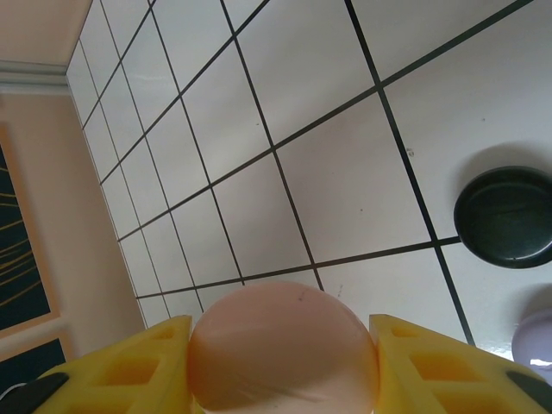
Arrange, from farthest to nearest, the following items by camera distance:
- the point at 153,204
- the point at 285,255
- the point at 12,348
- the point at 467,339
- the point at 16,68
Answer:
the point at 16,68, the point at 12,348, the point at 153,204, the point at 285,255, the point at 467,339

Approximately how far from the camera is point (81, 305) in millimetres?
565

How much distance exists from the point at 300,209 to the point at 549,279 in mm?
159

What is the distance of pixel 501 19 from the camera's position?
158 millimetres

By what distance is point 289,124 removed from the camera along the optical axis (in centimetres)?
26.0

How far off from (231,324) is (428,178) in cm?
15.9

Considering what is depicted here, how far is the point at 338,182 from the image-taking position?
0.788 feet

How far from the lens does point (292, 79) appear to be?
0.815 feet

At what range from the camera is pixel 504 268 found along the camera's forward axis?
178mm

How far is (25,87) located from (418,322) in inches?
27.52

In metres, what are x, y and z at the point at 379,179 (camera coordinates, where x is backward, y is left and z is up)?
(-0.218, -0.066, 0.020)

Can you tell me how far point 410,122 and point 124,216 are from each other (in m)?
0.46

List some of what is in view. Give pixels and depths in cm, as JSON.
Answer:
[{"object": "lilac case", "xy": [536, 339], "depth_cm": 15.8}, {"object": "white tiled worktop", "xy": [302, 103], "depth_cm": 24.7}, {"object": "black case", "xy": [506, 216], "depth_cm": 15.7}, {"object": "peach wall", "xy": [52, 208], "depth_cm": 57.1}]

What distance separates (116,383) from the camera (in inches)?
2.78

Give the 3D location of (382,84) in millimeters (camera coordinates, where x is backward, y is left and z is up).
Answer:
(-203, -64, 76)

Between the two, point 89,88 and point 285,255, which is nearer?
point 285,255

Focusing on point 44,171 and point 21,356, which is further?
point 44,171

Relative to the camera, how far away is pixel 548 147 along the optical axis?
15.6cm
